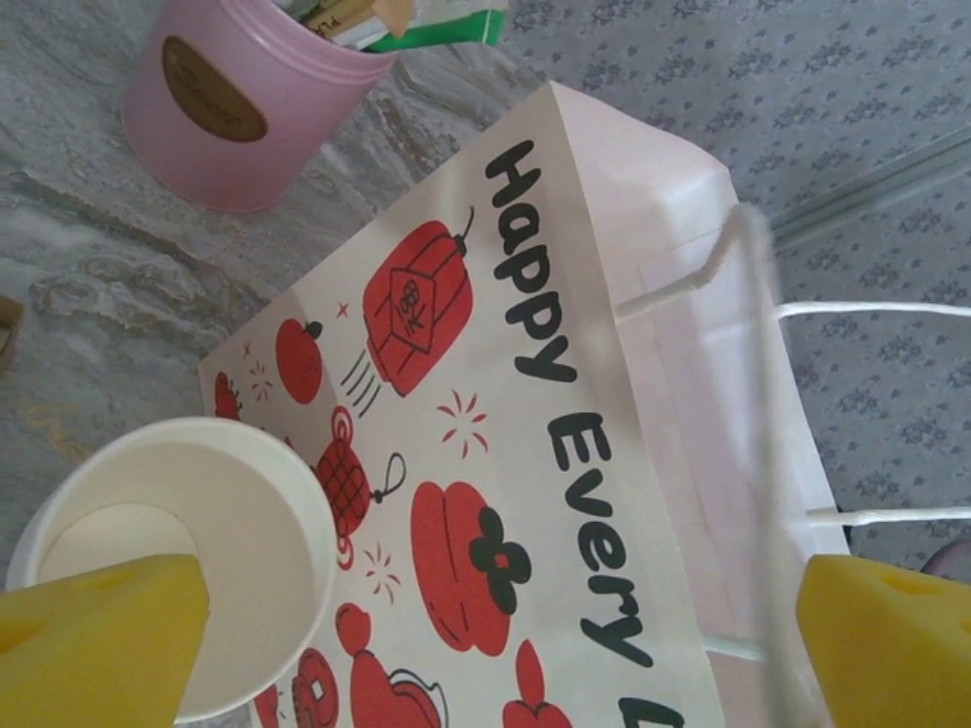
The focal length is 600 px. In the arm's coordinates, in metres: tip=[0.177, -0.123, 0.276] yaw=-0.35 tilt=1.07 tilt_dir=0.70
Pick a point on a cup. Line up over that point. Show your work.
Cup: pixel (251, 554)
Going straight down, the gripper lands at: (117, 615)
Error right in the image ≈ 0.019 m
Error up in the image ≈ 0.020 m
Image right, in the arm's axes = (cos(yaw), sin(yaw)) = (cos(-0.35), sin(-0.35)) = (0.939, -0.343)
Image up, in the arm's axes = (-sin(yaw), cos(yaw)) = (0.343, 0.939)
Move = error right * image right + error up * image up = 0.019 * (0.939, -0.343) + 0.020 * (0.343, 0.939) = (0.025, 0.012) m
New position = tip + move = (0.177, -0.123) + (0.025, 0.012) = (0.202, -0.111) m
Distance to move = sqrt(0.025^2 + 0.012^2) = 0.028 m
Already lined up (within 0.02 m)? 0.028 >= 0.02, so no
